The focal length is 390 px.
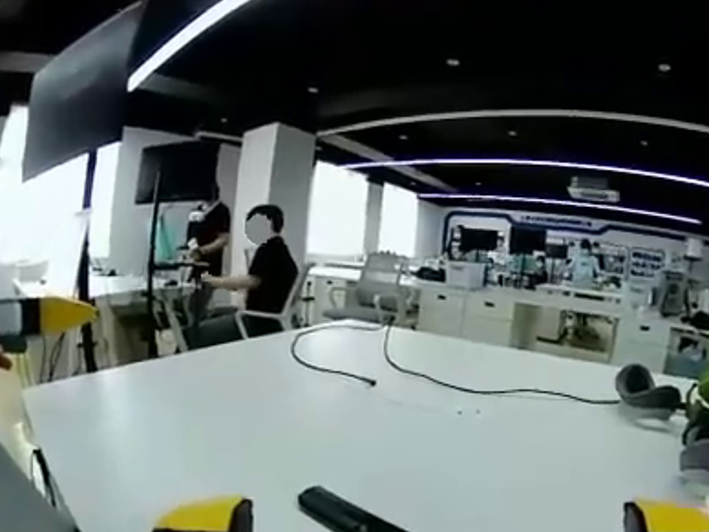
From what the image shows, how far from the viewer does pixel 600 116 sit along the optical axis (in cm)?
293.5

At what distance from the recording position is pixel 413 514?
34.7 centimetres

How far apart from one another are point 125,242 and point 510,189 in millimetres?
5565

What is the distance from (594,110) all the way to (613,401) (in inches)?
130.56

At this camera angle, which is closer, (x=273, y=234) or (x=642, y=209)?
(x=273, y=234)

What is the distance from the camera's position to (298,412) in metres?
0.612

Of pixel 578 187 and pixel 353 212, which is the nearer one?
pixel 578 187

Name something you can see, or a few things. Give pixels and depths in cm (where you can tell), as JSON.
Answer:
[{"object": "cable", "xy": [406, 372]}, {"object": "remote control", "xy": [362, 525], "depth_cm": 31.2}]

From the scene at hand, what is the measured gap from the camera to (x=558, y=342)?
4159 millimetres

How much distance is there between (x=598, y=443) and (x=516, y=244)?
211.86 inches

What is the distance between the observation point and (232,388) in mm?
707

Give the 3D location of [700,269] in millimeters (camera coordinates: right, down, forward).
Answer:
(5225, -204, 4169)

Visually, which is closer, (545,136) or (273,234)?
(273,234)

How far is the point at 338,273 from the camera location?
361.4cm

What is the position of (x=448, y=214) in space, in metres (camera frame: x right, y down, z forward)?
(1.503, -0.858, 6.145)

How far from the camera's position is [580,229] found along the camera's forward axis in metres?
5.190

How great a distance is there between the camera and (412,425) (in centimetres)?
57.8

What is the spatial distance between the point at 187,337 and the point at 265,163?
8.863 feet
